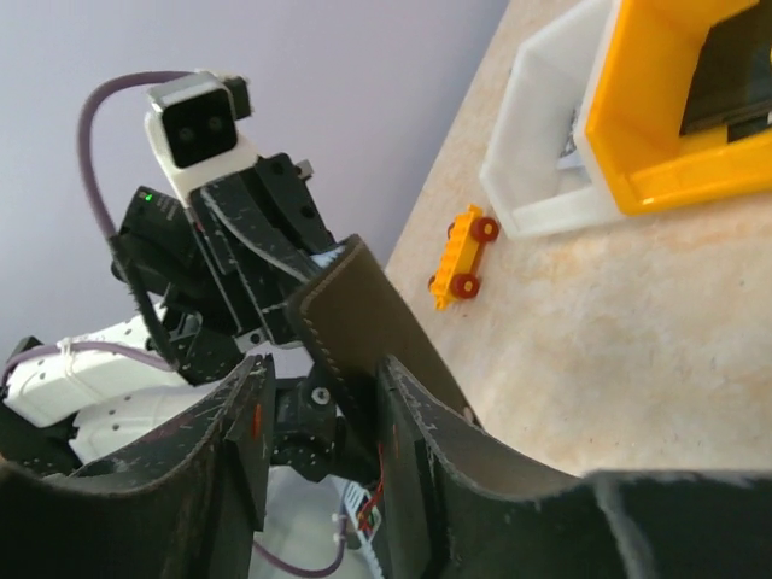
Q: Teleop check — nudging the hand 42 cm forward, would it still be short of the white bin near [528, 139]? Return a boolean.
A: false
Q: What advance is still needed to bring the fingertips level with the yellow bin near [667, 169]?
A: Around 18.3 cm forward.
Q: Lateral offset direction of the small yellow toy car relative to the TCP: left or right?
A: Right!
